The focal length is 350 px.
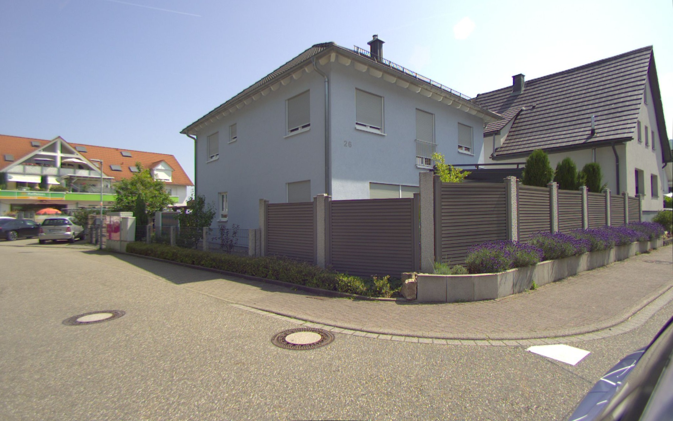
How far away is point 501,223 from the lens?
733cm

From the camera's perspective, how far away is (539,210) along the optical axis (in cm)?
832

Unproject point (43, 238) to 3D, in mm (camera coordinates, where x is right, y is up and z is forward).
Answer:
(-16907, -1787, 20377)

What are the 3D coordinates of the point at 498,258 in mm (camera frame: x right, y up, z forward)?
(2850, -861, 5971)

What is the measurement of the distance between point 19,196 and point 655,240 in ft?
157

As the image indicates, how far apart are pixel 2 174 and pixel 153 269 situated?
123ft

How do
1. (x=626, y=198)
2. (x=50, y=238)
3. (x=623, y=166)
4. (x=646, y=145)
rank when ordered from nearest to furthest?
1. (x=626, y=198)
2. (x=623, y=166)
3. (x=646, y=145)
4. (x=50, y=238)

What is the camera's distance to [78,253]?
50.5 feet

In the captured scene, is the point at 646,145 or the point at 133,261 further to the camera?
the point at 646,145

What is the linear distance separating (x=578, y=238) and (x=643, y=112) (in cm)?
1502

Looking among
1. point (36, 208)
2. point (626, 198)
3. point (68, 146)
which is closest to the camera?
point (626, 198)

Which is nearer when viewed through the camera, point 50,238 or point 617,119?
point 617,119

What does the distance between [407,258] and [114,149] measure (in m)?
60.4

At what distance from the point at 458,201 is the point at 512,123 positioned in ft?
55.4

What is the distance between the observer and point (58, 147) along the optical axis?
43.7m

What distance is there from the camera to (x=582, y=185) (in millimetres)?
10512

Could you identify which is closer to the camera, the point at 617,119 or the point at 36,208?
the point at 617,119

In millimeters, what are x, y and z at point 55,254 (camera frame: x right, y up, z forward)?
(-11564, -1919, 14540)

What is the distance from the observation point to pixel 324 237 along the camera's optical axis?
25.0 feet

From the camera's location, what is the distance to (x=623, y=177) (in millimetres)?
15678

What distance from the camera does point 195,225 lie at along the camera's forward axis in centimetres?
1317

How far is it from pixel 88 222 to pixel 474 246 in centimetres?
2171

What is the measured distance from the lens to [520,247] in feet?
21.6
